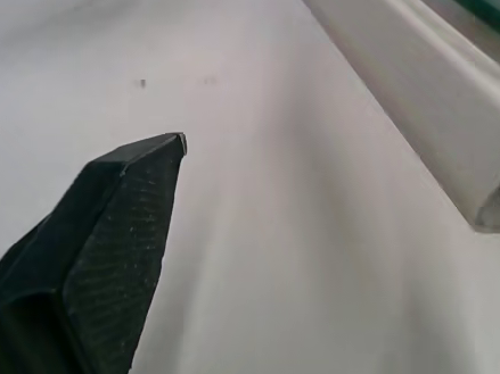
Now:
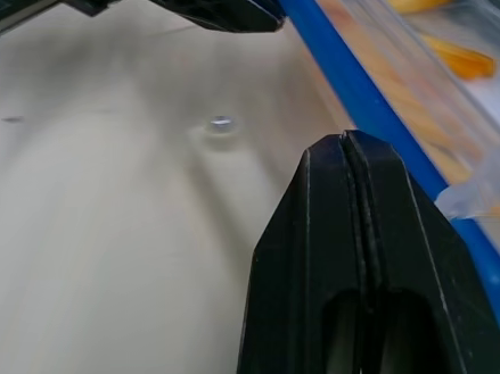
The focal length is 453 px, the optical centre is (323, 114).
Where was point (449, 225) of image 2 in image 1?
on the gripper
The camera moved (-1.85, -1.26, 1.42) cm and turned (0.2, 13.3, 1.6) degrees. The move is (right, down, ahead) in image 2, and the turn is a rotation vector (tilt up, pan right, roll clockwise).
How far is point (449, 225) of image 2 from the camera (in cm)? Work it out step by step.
Same point in image 1: it moves with the camera, so can't triangulate
Depth ≈ 6.8 cm
